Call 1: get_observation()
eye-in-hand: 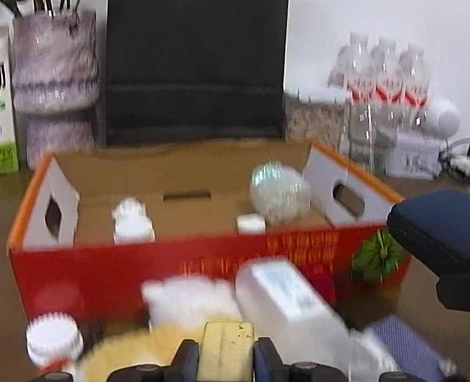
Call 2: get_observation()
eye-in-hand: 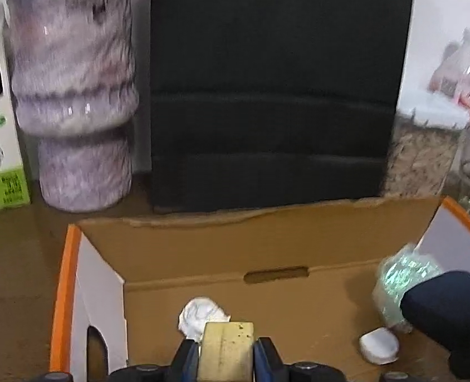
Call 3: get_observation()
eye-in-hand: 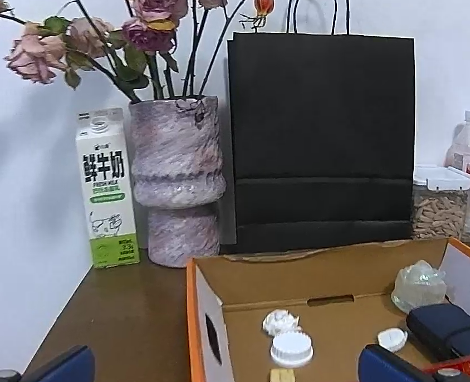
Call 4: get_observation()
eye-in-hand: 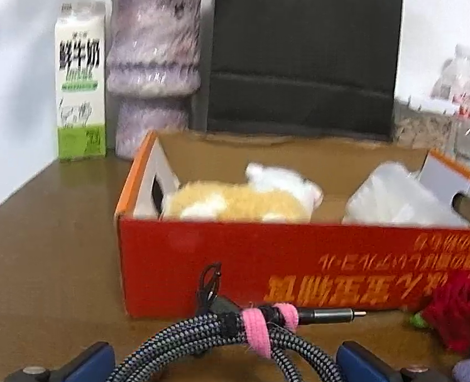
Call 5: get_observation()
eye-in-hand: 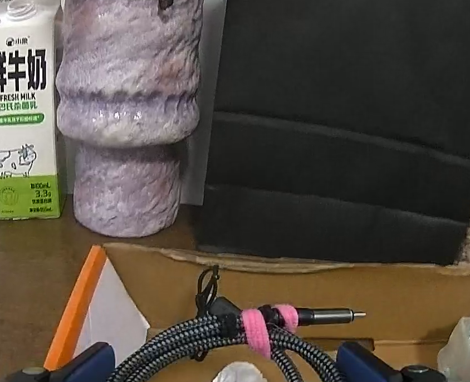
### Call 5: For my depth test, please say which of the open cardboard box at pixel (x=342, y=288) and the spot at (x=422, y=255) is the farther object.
spot at (x=422, y=255)

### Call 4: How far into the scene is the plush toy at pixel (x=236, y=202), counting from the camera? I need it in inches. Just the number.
10.9

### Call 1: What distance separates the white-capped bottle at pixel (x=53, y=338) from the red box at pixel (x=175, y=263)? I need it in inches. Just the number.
4.0

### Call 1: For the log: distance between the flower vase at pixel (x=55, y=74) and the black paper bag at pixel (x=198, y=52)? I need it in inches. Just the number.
7.9

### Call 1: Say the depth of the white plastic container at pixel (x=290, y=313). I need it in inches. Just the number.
8.5

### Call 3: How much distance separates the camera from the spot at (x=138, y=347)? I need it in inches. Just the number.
16.0

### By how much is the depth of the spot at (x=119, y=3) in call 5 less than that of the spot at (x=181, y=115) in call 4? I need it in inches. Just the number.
11.5

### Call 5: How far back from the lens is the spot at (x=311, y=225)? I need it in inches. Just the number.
14.6

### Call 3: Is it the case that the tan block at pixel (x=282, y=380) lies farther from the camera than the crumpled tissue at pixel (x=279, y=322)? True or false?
false

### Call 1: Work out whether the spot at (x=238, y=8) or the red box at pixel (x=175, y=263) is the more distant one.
spot at (x=238, y=8)

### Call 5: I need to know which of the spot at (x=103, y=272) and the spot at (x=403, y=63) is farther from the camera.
spot at (x=403, y=63)

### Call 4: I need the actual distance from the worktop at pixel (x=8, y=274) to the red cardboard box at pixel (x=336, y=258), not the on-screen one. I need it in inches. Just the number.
9.6

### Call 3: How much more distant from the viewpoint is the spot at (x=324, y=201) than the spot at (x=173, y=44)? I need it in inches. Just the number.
4.0

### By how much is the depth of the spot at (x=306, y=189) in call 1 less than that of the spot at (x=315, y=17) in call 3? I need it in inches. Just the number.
6.8

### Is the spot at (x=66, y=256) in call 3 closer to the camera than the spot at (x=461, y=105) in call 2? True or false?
false

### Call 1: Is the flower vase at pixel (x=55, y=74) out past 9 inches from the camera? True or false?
true

